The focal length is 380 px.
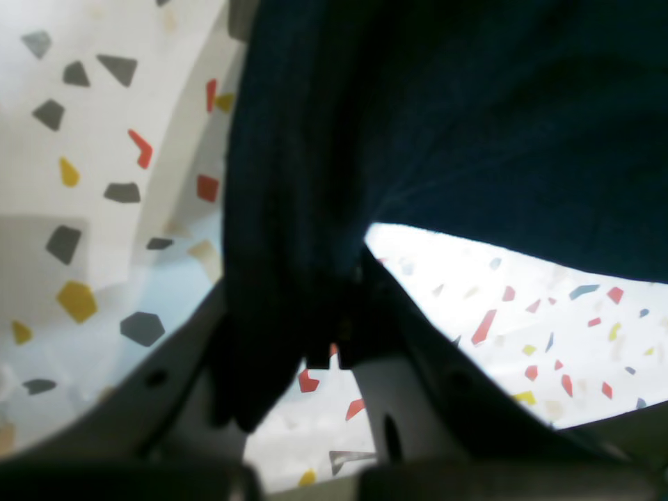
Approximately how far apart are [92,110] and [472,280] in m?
0.17

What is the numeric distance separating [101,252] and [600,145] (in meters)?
0.21

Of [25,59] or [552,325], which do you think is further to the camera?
[552,325]

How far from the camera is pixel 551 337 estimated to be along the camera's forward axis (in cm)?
21.4

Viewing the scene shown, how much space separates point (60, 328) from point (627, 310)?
0.944ft

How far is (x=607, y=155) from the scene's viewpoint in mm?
175

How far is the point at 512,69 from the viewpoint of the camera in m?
0.15

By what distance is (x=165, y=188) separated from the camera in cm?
12.2

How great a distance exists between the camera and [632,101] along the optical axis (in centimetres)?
16.8

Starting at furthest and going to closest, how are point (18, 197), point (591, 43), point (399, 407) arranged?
1. point (591, 43)
2. point (18, 197)
3. point (399, 407)

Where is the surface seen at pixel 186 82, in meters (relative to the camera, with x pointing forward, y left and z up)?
(0.115, 0.046, 0.052)

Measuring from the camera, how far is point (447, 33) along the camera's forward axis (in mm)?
131

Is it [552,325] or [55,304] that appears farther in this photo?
[552,325]

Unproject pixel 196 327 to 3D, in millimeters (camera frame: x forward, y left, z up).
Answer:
(76, 28, -16)

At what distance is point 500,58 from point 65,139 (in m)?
0.15

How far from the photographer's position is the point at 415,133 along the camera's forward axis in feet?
0.45

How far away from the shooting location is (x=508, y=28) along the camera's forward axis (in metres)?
0.14

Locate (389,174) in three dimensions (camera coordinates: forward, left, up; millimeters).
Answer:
(137, -20, 27)

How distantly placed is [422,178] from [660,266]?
15.7cm

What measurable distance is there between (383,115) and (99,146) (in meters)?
0.09

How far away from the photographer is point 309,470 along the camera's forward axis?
166 millimetres

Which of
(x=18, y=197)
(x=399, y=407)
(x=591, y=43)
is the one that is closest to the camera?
(x=399, y=407)
